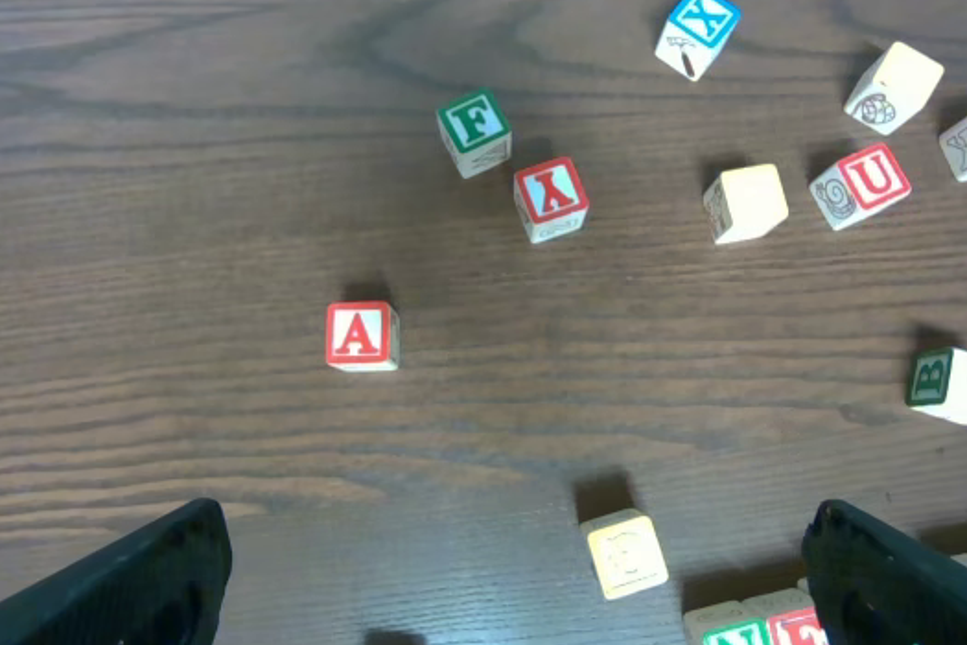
<question>The green-lettered cube at (474, 122) is not as close as the yellow-faced cube at (621, 533) to which side edge of the photo, left or right?
Options: left | right</question>
<answer>right</answer>
<question>Looking through the back of a transparency of this image, is the green-lettered cube at (474, 122) on the left or right of the yellow-faced cube at (621, 533)?
Options: right | left</question>
<answer>right</answer>
